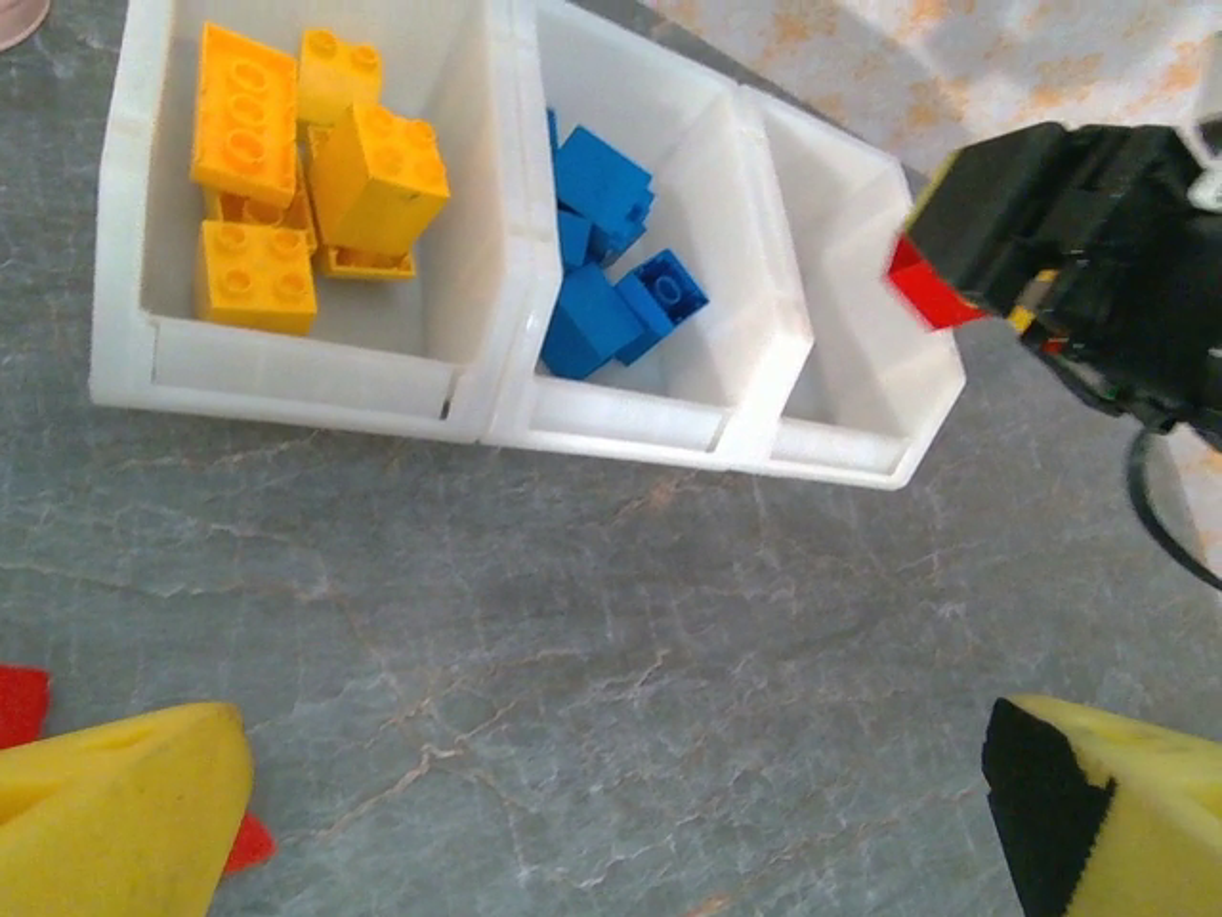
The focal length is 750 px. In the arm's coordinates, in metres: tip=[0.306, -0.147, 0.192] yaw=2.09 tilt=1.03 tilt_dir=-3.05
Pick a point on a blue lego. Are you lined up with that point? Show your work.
Blue lego: pixel (575, 228)
Where the gripper would land if it went straight down: (292, 784)
Error right in the image ≈ 0.064 m
Error up in the image ≈ 0.208 m
Image right, in the arm's axes = (cos(yaw), sin(yaw)) = (cos(2.09), sin(2.09)) = (-0.496, 0.868)
Image up, in the arm's axes = (-sin(yaw), cos(yaw)) = (-0.868, -0.496)
Move = error right · image right + error up · image up = 0.064 · (-0.496, 0.868) + 0.208 · (-0.868, -0.496) = (-0.212, -0.048) m
Target = tip + move = (0.306, -0.147) + (-0.212, -0.048) = (0.094, -0.195) m
Length of the move = √((-0.212)² + (-0.048)²) = 0.217 m
Lined up (within 0.02 m)? 0.217 ≥ 0.02, so no
